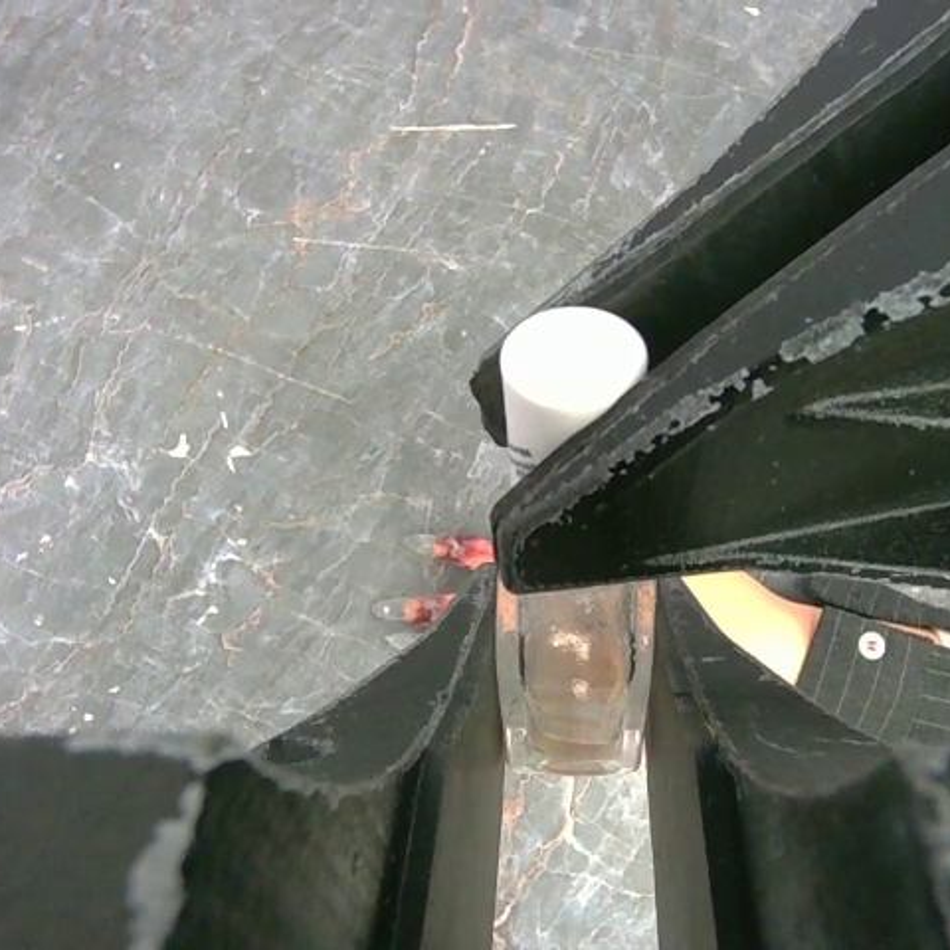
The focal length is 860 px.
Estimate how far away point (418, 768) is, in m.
0.069
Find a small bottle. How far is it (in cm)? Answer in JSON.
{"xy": [572, 634], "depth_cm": 11.3}
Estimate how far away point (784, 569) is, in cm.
10.0
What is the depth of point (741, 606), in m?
0.376
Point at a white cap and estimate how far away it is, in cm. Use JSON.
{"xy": [572, 355], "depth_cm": 8.8}
